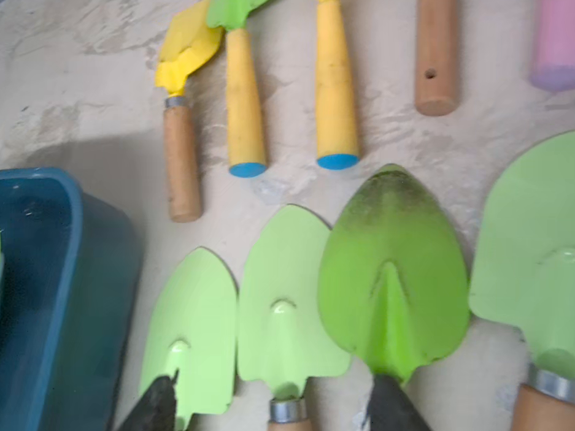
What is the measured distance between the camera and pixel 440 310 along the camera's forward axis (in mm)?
198

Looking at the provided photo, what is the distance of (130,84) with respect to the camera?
14.87 inches

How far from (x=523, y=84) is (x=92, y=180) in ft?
1.113

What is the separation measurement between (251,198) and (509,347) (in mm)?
166

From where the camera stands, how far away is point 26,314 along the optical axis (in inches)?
14.31

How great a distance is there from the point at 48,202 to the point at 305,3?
256 millimetres

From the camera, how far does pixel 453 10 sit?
0.228m

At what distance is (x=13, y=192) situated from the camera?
12.97 inches

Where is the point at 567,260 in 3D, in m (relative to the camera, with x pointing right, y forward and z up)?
(0.119, 0.183, -0.017)

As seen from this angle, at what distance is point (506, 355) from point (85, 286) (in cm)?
23.0

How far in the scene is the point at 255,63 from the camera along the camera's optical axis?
0.311 metres

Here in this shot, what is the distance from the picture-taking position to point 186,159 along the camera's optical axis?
0.960 feet

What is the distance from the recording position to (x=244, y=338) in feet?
0.834

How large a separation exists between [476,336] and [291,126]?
0.525ft

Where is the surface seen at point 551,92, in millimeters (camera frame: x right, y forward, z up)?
(136, 214, 60)

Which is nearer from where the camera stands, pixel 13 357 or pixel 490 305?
pixel 490 305

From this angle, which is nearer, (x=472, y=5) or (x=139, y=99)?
(x=472, y=5)

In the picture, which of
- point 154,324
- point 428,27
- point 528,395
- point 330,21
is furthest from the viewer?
point 154,324

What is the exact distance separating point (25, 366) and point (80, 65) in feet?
0.918

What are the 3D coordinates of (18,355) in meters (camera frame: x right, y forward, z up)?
(-0.228, 0.354, -0.109)

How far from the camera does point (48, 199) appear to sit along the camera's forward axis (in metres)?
0.329

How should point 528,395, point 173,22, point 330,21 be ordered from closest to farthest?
1. point 528,395
2. point 330,21
3. point 173,22
